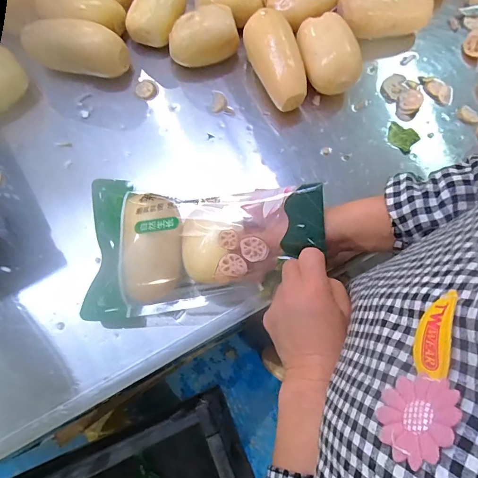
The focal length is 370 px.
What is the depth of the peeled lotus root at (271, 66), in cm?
52.3
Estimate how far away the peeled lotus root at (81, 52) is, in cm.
54.7
